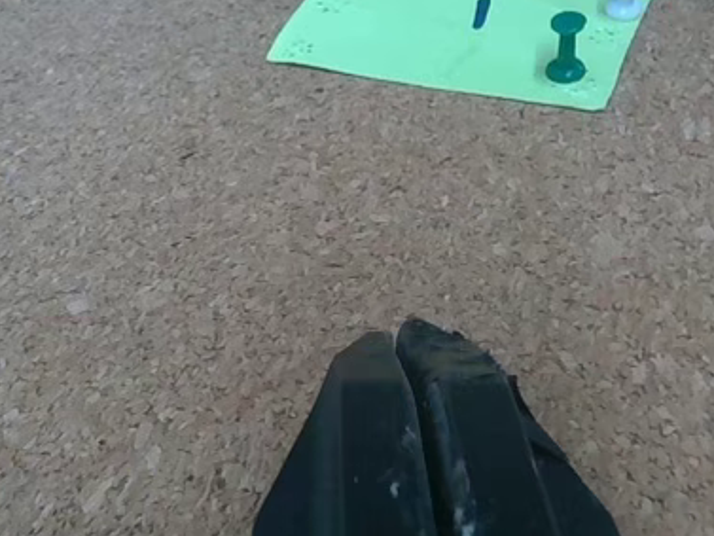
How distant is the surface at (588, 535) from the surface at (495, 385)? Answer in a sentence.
The 3D distance between the surface at (495, 385) and the surface at (588, 535) comes to 19 mm.
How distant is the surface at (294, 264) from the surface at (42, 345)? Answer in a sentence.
The 3D distance between the surface at (42, 345) and the surface at (294, 264) comes to 43 mm.
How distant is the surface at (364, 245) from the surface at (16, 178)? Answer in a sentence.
The 3D distance between the surface at (16, 178) and the surface at (364, 245) comes to 75 mm.
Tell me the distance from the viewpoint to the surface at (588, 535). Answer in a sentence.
In this image, the depth of the surface at (588, 535) is roughly 66 mm.
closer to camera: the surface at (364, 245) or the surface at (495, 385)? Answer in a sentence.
Between the surface at (364, 245) and the surface at (495, 385), the lens is nearest to the surface at (495, 385).
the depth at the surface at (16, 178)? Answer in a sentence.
The surface at (16, 178) is at a depth of 148 mm.
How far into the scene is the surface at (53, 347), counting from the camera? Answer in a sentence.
In camera coordinates, the surface at (53, 347) has a depth of 118 mm.
